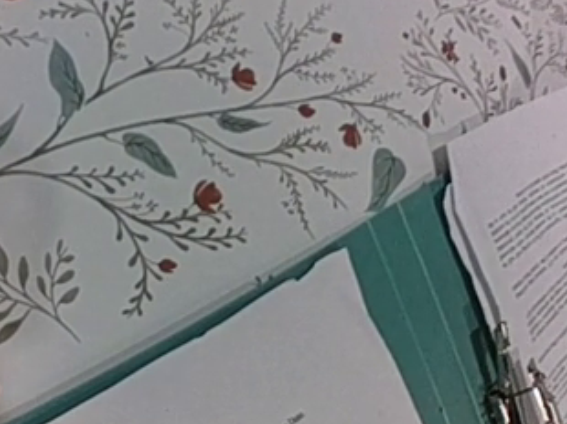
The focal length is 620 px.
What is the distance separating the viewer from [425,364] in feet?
0.879

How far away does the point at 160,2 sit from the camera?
231mm

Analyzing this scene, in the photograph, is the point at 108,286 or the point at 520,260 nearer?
the point at 108,286

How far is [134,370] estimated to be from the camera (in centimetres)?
19.9

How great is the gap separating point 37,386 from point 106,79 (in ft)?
0.359

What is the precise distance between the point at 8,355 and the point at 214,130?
11.2 cm

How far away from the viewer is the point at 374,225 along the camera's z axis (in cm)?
26.6

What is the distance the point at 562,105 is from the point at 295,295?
219 millimetres

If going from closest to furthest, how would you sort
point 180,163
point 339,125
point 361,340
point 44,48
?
1. point 44,48
2. point 180,163
3. point 361,340
4. point 339,125

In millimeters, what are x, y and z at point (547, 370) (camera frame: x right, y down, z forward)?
(143, 84, 310)

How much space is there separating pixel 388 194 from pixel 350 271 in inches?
1.83

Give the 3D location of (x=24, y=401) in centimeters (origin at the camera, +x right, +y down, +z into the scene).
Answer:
(-7.9, 6.0, 17.7)

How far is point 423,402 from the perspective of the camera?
26.3 centimetres

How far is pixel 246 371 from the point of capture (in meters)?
0.217

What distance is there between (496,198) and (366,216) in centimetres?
8.6

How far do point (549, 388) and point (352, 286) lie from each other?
147 mm

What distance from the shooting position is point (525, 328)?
11.97 inches

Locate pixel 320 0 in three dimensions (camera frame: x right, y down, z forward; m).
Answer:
(0.019, -0.097, 0.278)

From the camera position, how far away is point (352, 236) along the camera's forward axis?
0.258 meters

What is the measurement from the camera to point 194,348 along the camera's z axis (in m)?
0.208

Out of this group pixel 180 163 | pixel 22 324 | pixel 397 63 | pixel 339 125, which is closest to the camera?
pixel 22 324

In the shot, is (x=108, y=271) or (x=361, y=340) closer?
(x=108, y=271)

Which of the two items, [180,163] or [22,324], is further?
[180,163]
